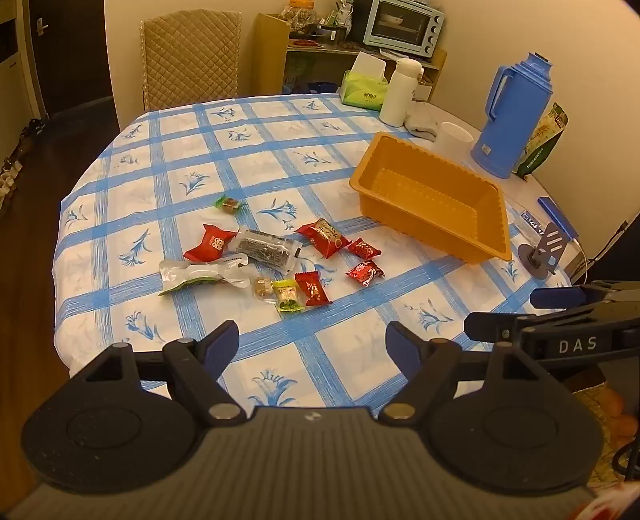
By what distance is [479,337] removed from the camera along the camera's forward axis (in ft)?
0.406

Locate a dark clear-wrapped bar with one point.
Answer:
[264, 251]

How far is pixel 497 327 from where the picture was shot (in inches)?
4.42

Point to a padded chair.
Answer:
(190, 56)

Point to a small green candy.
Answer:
[227, 204]

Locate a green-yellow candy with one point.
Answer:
[288,296]

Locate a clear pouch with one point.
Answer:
(200,276)

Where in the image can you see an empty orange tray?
(436,200)

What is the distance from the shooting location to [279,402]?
198mm
